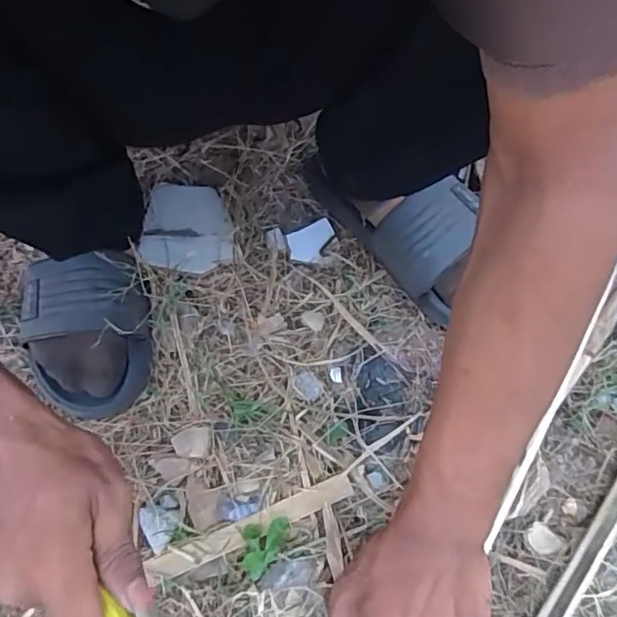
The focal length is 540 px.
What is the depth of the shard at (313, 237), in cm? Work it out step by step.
Edge pixels: (288, 254), (335, 232)
Physical size ≈ 5.1 cm
Size in the image = sqrt((335 - 288)^2 + (254 - 232)^2) = 52 px
Depth = focal length * physical size / size in the image = 540 * 5.1 / 52 = 53.0 cm
